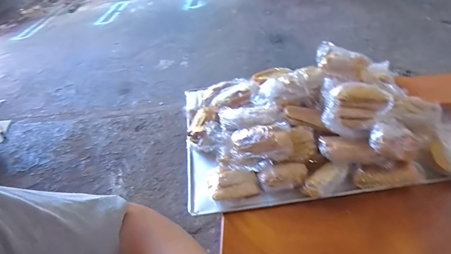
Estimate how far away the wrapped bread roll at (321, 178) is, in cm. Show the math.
Edge pixels: (308, 195), (344, 163)
True size ≈ 7.3 cm
Size in the image = √((344 − 308)² + (195 − 163)²) = 48 px
Focal length ≈ 280 px
Distance from the camera = focal length × true size / size in the image = 280 × 7.3 / 48 = 42.6 cm
